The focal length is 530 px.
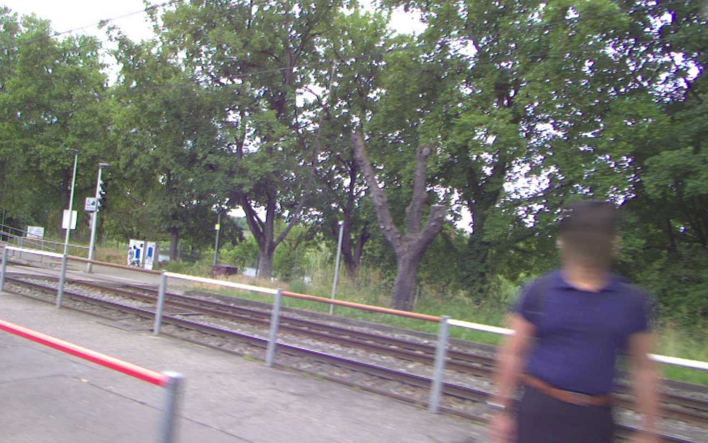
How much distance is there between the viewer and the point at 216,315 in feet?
41.8

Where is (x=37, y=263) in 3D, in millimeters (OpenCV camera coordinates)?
(-13716, 1714, 21572)

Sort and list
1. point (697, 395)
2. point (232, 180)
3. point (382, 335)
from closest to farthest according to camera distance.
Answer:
point (697, 395)
point (382, 335)
point (232, 180)

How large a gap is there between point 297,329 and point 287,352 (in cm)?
389

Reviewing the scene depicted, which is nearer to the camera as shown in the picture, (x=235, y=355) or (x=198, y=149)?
(x=235, y=355)

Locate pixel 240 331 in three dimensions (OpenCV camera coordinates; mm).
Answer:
(-2297, 2138, 10463)

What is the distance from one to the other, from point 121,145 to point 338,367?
21.6 meters

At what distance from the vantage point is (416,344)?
11.7m

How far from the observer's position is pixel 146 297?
15.7 m

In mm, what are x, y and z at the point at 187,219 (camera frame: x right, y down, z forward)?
(-8499, -150, 26313)

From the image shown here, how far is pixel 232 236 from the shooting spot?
2769 centimetres

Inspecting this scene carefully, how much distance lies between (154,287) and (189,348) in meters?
11.4

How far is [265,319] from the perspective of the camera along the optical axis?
13.8 metres

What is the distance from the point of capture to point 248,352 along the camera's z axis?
889 centimetres

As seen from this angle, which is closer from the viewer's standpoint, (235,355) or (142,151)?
(235,355)

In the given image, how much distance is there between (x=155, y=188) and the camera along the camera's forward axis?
30.8 m

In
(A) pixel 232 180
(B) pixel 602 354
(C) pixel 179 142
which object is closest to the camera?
(B) pixel 602 354

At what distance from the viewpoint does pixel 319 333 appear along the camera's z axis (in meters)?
11.2

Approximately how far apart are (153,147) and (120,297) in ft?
41.0

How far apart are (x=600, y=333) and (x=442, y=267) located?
756 inches

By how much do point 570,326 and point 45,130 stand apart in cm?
3091

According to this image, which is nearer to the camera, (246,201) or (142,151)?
(246,201)

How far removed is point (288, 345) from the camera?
9057 millimetres
